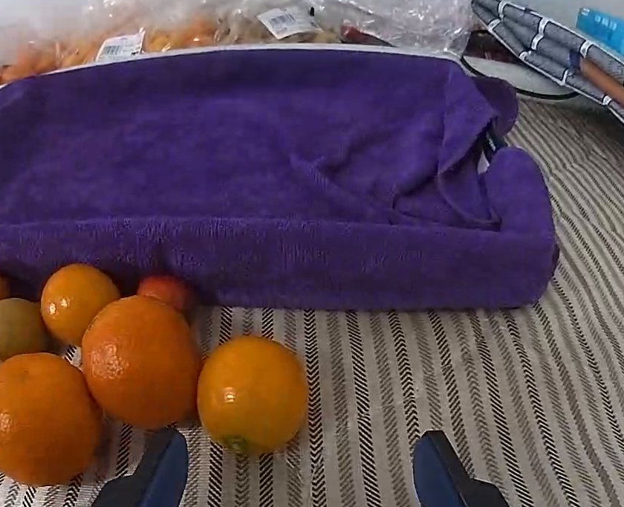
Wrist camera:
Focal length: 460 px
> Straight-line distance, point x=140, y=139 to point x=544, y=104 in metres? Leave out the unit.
0.315
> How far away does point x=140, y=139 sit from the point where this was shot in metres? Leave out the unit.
0.272
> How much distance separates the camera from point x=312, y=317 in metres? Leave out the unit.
0.170
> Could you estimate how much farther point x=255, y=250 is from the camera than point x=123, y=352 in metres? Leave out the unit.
0.038
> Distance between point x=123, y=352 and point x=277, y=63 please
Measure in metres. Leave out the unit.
0.248
